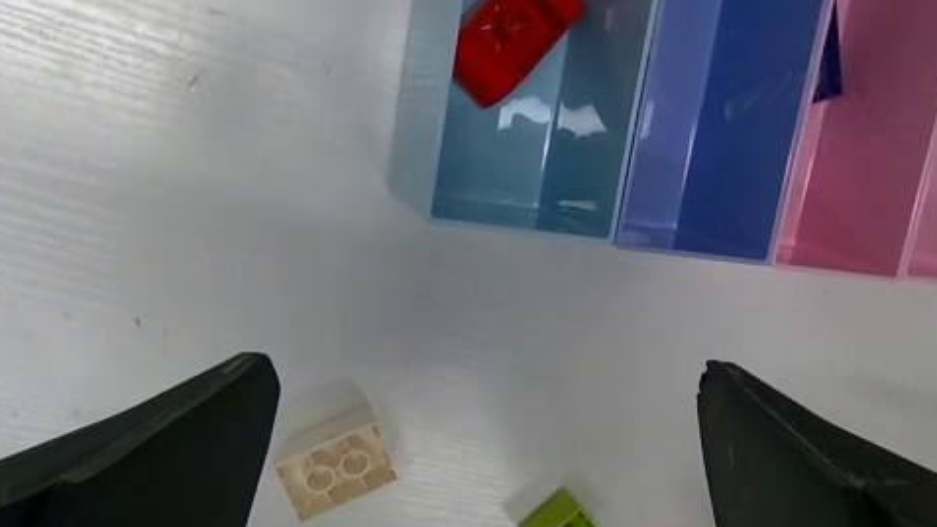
Operator: If you covered the left half of this photo with your hand, would most of the containers at (745, 46) still be visible?
Robot: yes
Operator: To blur out the part of the containers at (745, 46) for privacy, which half of the image can stay sharp, left or right?
Robot: left
